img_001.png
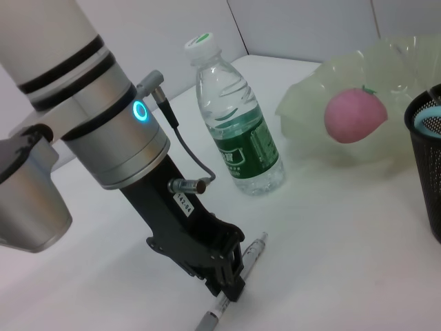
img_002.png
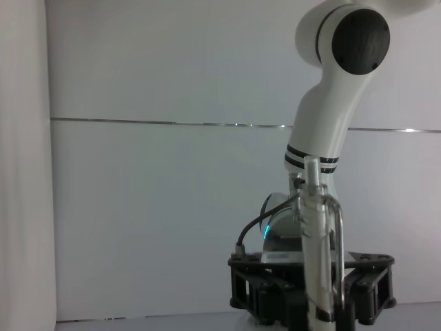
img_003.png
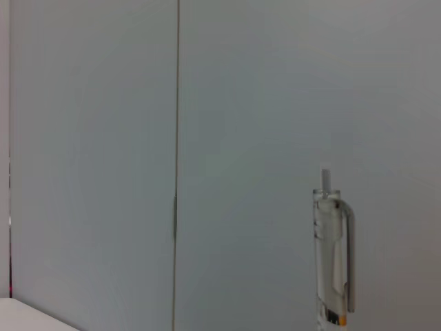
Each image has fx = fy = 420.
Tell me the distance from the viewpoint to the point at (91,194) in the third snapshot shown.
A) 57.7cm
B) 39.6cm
A
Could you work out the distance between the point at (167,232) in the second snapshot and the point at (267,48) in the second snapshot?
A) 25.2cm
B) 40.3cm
B
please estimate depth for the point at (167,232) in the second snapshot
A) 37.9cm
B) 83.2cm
B
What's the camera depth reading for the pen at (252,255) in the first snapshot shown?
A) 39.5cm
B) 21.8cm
A
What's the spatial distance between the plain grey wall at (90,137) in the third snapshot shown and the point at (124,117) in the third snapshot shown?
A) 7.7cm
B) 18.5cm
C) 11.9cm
A
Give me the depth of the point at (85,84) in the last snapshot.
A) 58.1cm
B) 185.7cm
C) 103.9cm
A
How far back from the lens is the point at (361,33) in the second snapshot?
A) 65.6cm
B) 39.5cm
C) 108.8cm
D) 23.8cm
B
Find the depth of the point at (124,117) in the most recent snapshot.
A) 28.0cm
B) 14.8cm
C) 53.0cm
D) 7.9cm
C
